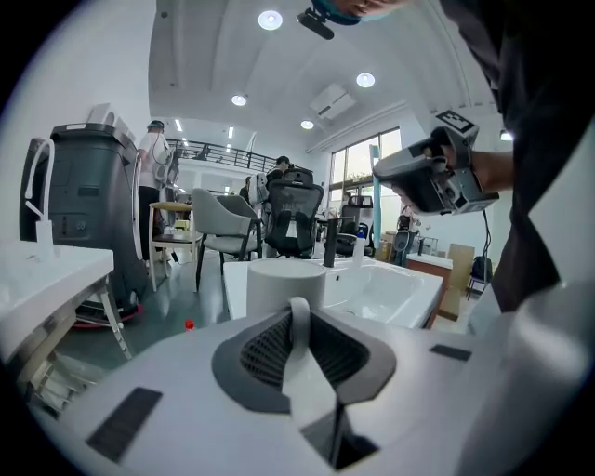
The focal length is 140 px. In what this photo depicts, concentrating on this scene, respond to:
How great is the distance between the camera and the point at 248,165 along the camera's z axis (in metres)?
5.47

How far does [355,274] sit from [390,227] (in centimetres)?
433.7

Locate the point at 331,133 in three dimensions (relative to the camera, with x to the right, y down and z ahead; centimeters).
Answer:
(143.2, -455.2, 519.6)

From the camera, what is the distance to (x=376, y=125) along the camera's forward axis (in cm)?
395.5

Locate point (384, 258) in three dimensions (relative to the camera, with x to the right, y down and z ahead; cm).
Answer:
(223.8, 54.4, 331.2)

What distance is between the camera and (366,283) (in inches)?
21.47

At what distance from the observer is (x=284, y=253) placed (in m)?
1.40

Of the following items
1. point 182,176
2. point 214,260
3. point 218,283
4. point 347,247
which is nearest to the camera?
point 218,283

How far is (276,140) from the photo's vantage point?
5495mm

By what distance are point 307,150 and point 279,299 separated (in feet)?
23.98

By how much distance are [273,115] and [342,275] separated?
7.02m

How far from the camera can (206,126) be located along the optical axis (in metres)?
4.39

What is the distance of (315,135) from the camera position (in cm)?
580.5

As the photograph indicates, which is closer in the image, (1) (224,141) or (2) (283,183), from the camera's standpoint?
(2) (283,183)

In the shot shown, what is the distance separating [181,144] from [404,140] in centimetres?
814.8

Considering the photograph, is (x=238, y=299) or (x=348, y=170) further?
(x=348, y=170)

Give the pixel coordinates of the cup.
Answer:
(278, 284)

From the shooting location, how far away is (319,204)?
135.1cm
